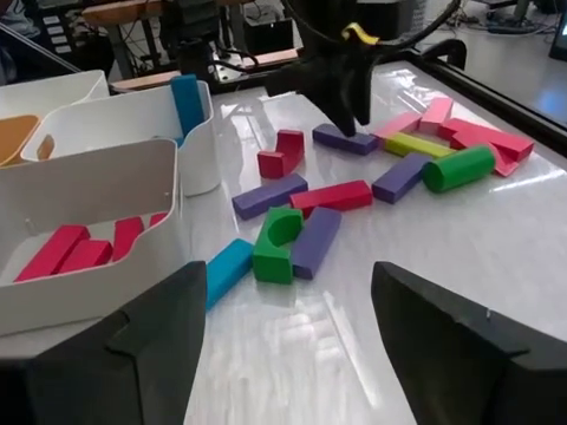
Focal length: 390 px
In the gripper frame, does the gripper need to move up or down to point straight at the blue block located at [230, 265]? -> Move down.
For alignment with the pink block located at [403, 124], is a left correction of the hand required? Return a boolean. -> false
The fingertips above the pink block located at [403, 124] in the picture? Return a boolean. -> False.
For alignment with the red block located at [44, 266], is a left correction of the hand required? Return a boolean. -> true
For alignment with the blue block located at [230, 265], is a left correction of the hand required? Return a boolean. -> true
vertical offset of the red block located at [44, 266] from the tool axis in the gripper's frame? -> Move the gripper 0.106 meters down.
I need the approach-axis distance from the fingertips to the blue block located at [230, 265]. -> 0.182 meters ahead.
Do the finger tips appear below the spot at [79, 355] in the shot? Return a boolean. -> False.
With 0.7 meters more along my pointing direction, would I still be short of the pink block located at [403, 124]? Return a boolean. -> false
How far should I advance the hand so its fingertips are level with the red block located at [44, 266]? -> Roughly 0.200 meters.
